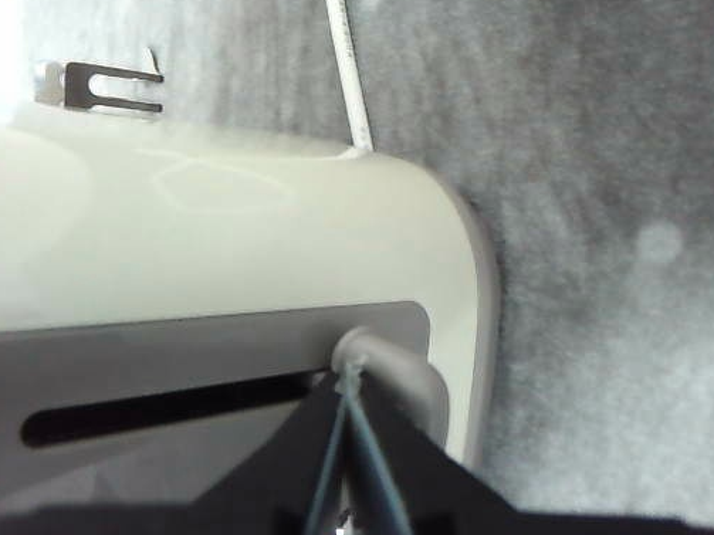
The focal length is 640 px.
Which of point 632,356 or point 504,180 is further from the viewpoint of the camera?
point 504,180

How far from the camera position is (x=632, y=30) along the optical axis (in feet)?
0.56

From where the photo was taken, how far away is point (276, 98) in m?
0.31

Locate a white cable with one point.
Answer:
(339,37)

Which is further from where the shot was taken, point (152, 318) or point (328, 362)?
point (328, 362)

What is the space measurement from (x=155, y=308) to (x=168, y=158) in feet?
0.12

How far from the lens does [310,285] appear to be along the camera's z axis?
0.14 m

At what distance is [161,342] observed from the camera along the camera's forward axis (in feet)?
0.40

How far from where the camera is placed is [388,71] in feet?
0.80

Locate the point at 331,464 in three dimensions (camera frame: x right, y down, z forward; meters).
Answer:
(-0.004, 0.030, 0.096)

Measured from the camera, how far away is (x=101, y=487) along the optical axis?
0.395 ft

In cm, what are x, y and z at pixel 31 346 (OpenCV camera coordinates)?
(-5.5, 1.3, 10.9)

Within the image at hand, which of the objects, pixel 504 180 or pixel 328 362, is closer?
pixel 328 362

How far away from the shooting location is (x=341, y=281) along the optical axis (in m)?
0.15

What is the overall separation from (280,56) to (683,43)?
0.633 ft

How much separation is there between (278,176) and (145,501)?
77mm

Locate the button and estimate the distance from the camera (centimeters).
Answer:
(382, 361), 14.1 centimeters

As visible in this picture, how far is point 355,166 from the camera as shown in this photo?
179mm
